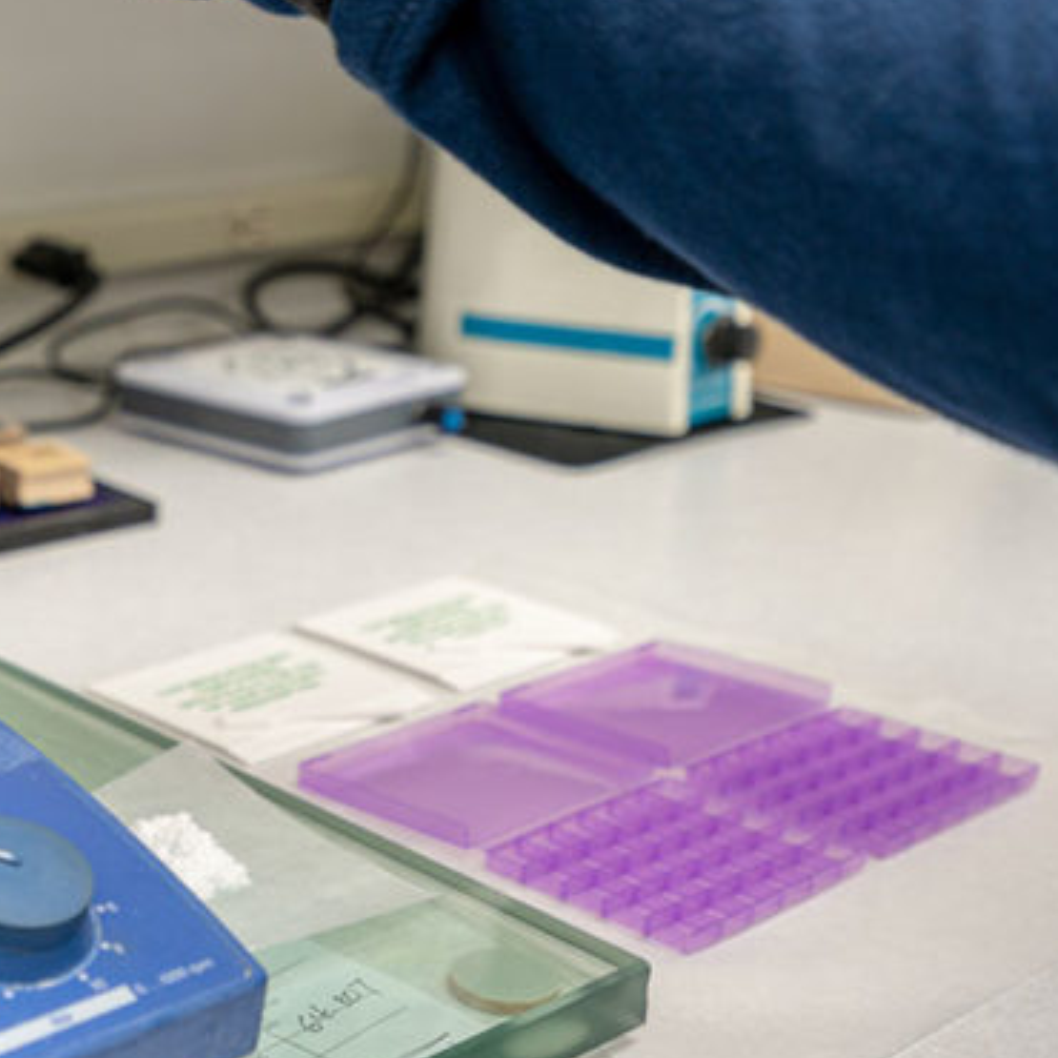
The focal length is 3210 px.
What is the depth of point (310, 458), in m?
1.453
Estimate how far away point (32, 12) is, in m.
1.570
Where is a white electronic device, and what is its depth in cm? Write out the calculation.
Location: (290, 398)
Opposite edges: (121, 396), (456, 401)
Apparent span = sqrt((456 - 121)^2 + (401 - 396)^2) = 335 px
Actual span: about 15.5 cm
Distance = focal length * actual span / apparent span = 3210 * 15.5 / 335 = 148.5 cm
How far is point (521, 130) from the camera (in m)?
0.824
